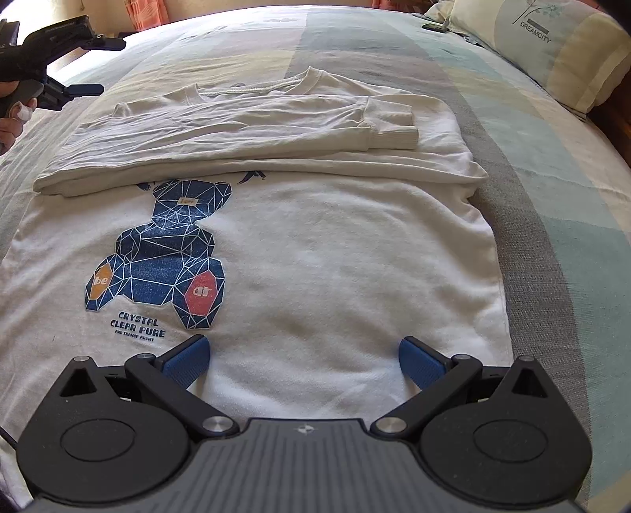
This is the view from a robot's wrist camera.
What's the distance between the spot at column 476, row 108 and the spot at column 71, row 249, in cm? 46.2
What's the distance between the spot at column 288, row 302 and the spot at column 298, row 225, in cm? 5.2
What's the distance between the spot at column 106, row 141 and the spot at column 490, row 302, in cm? 37.7
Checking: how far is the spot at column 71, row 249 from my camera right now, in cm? 17.7
